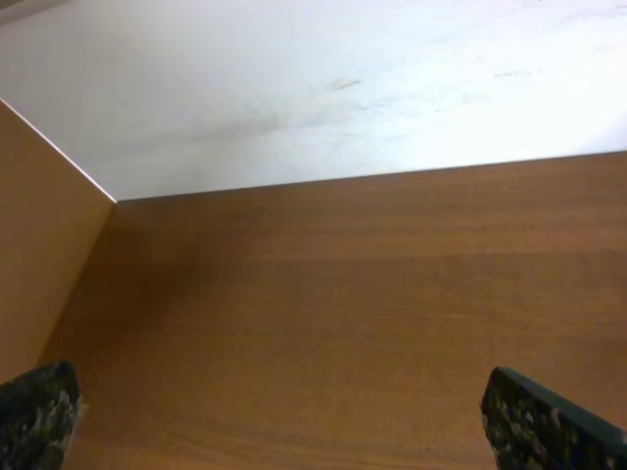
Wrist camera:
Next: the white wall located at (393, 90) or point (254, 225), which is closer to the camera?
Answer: white wall located at (393, 90)
